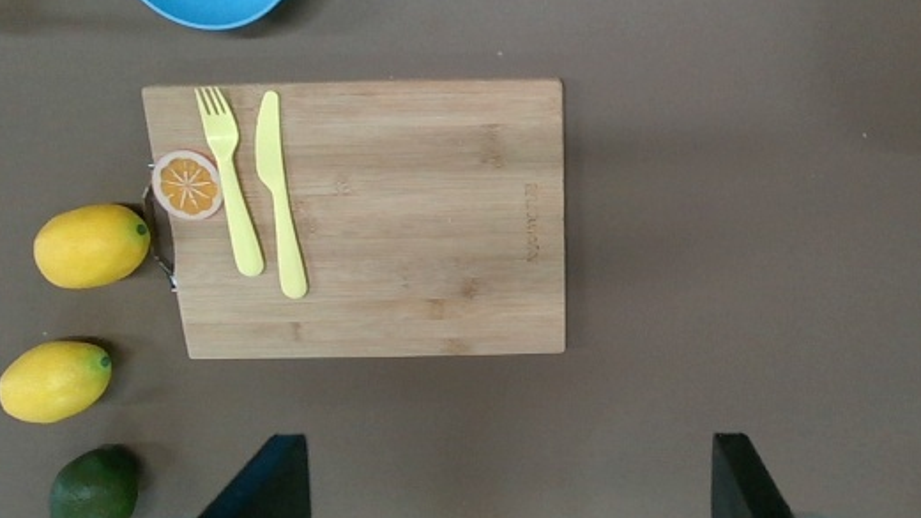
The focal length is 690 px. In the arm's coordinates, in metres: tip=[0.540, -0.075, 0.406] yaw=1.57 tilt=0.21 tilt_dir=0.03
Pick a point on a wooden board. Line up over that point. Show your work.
Wooden board: at (430, 198)
Spot straight below the gripper: (538, 118)
Error right in the picture ≈ -0.089 m
Error up in the picture ≈ -0.063 m
Picture right, in the arm's axes = (cos(yaw), sin(yaw)) = (cos(1.57), sin(1.57)) = (0.001, 1.000)
Picture up, in the arm's axes = (-sin(yaw), cos(yaw)) = (-1.000, 0.001)
Move = error right × picture right + error up × picture up = -0.089 × (0.001, 1.000) + (-0.063) × (-1.000, 0.001) = (0.063, -0.089) m
New position = tip + move = (0.540, -0.075) + (0.063, -0.089) = (0.603, -0.164) m
Distance to move = √(0.063² + (-0.089)²) = 0.109 m
Lined up before the move (within 0.02 m)? 0.109 ≥ 0.02, so no
